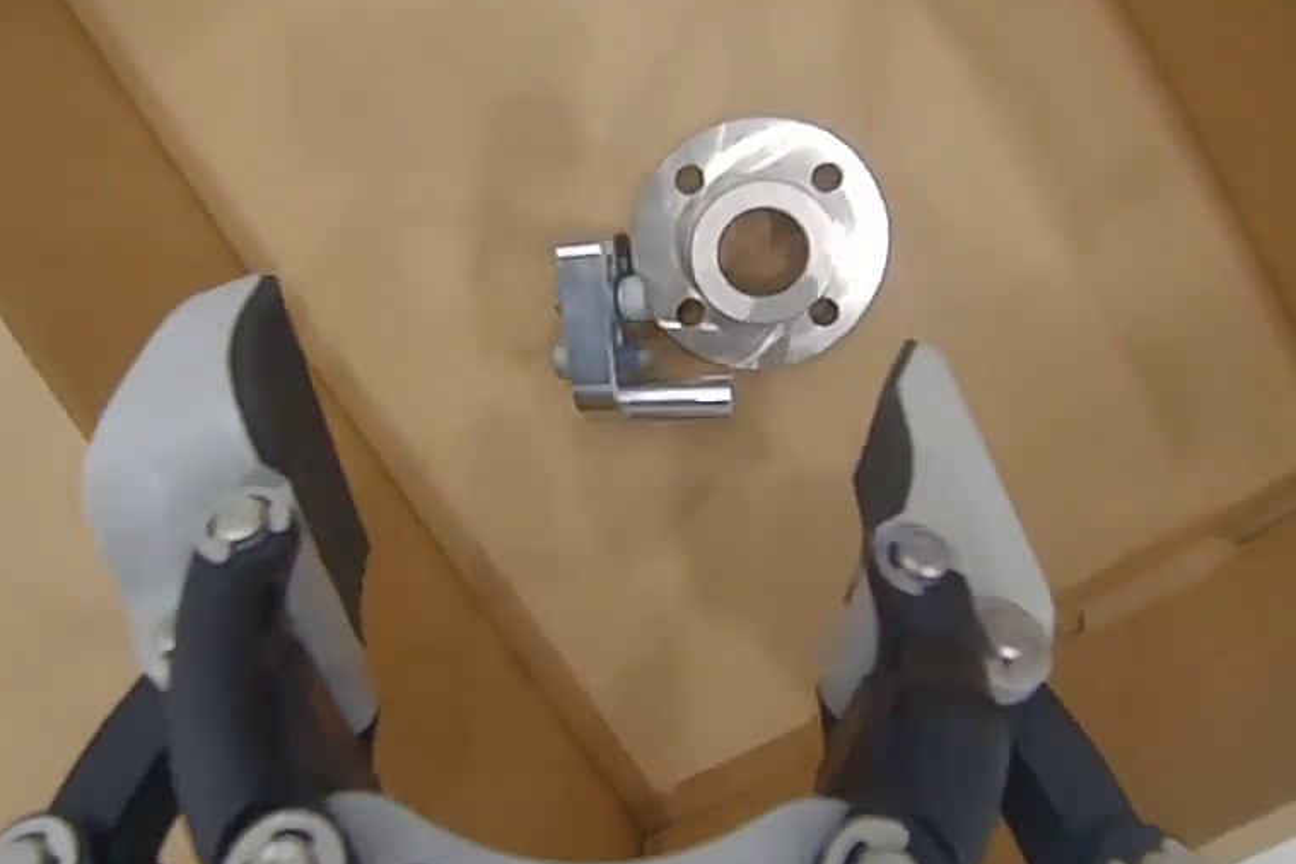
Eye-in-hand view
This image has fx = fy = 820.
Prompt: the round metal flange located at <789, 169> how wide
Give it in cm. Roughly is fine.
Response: 5cm

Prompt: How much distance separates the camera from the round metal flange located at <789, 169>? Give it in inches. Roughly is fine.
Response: Around 7in.

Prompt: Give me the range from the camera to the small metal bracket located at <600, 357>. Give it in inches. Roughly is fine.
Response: I'd say 7in.

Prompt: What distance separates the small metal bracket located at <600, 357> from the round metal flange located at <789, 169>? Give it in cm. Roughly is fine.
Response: Somewhere around 6cm.

